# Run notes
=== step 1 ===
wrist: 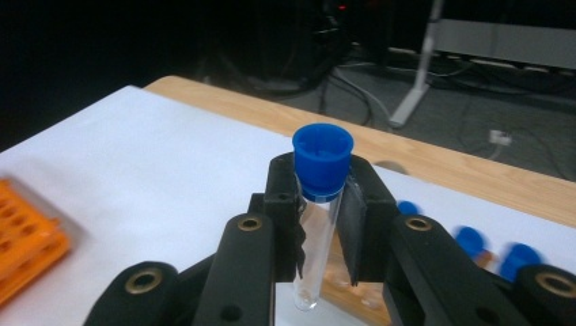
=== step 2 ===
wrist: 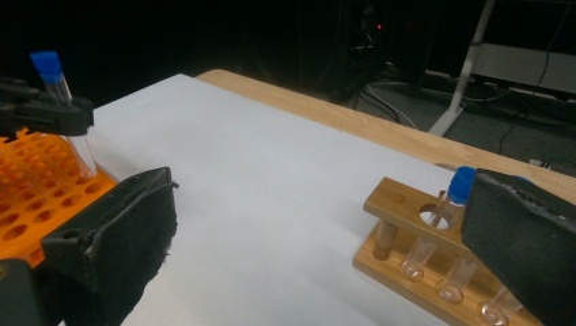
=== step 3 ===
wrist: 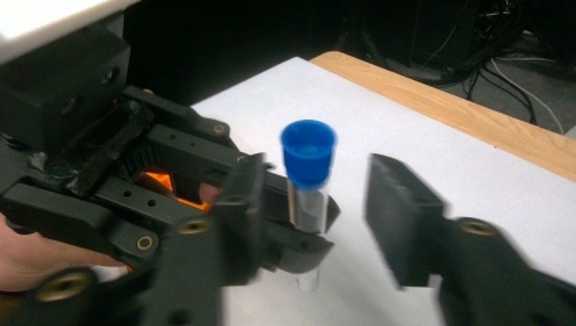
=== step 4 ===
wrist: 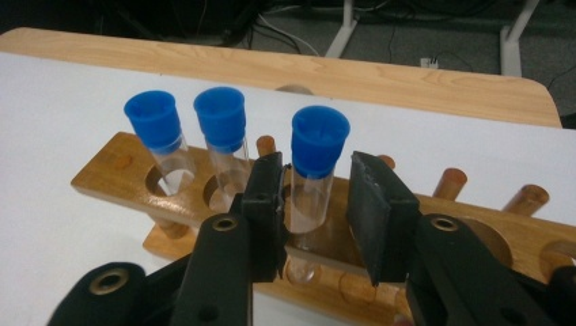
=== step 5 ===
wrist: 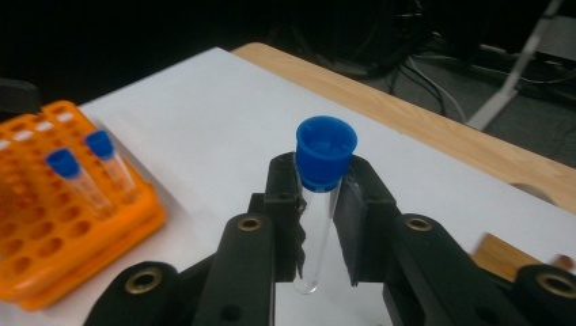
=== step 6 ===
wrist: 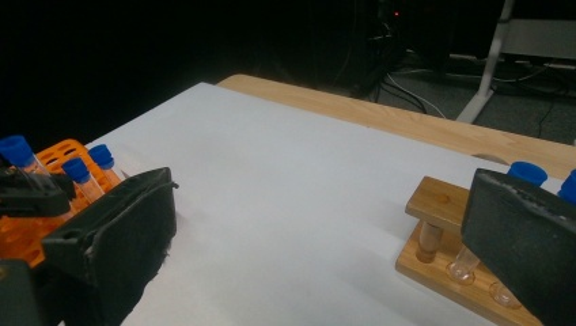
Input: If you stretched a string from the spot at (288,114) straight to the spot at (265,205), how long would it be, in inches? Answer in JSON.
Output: {"result_in": 7.8}
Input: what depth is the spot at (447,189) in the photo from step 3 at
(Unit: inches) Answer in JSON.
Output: {"result_in": 12.5}
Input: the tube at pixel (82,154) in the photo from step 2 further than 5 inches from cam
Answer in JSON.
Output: {"result": true}
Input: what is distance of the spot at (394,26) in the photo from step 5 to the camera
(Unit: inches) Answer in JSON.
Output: {"result_in": 60.2}
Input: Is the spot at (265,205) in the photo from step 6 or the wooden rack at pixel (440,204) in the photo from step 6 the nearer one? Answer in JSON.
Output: {"result": "wooden rack at pixel (440,204) in the photo from step 6"}
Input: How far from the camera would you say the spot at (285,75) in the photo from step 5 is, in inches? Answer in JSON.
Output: {"result_in": 21.1}
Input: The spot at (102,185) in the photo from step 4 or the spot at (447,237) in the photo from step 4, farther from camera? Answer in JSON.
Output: {"result": "spot at (102,185) in the photo from step 4"}
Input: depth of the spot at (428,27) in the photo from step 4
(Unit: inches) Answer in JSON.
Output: {"result_in": 60.9}
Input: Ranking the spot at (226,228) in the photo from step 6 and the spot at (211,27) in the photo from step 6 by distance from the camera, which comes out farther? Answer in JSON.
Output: {"result": "spot at (211,27) in the photo from step 6"}
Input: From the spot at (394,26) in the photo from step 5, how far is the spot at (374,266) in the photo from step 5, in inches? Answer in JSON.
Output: {"result_in": 67.4}
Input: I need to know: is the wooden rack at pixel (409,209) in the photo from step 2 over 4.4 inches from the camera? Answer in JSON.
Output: {"result": true}
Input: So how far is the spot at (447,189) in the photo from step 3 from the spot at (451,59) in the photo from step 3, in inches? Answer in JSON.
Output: {"result_in": 56.2}
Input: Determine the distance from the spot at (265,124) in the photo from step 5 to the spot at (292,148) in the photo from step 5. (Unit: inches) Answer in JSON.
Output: {"result_in": 2.4}
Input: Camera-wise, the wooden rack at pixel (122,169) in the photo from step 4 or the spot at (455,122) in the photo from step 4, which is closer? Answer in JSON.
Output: {"result": "wooden rack at pixel (122,169) in the photo from step 4"}
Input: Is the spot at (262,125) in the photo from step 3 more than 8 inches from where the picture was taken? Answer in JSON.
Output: {"result": true}
